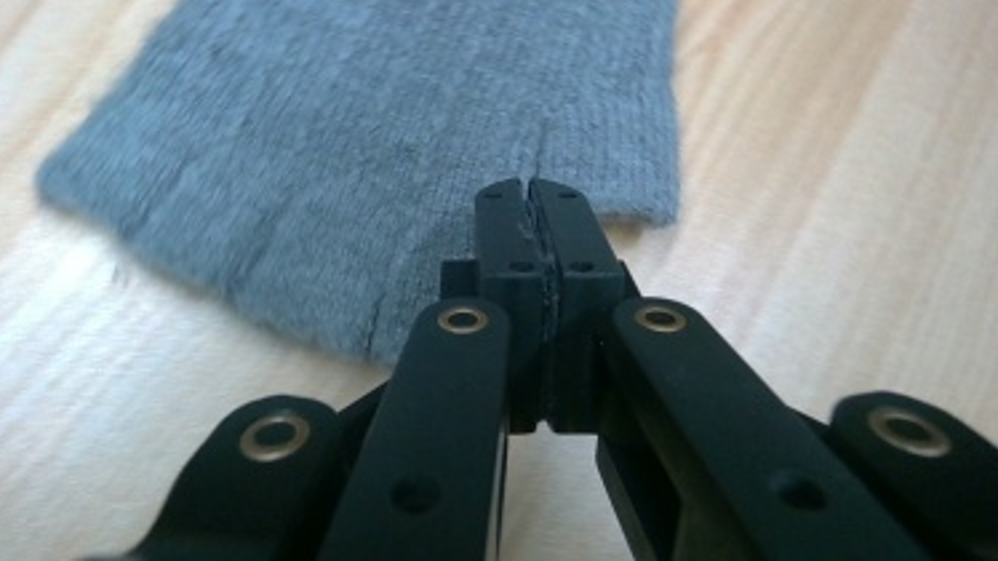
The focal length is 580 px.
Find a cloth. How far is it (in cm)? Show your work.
Pixel: (385, 65)
Endpoints: (68, 141), (673, 141)
Span in pixels = 673 - 68 = 605 px
True span ≈ 12.7 cm
Distance from the camera = focal length × true span / span in pixels = 580 × 12.7 / 605 = 12.2 cm
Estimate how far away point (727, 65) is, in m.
0.14
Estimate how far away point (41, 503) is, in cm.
9.5
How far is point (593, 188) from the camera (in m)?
0.12
